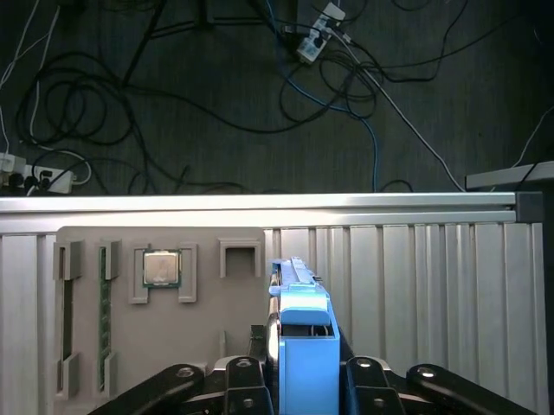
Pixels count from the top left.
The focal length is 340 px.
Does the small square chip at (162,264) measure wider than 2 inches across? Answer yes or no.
no
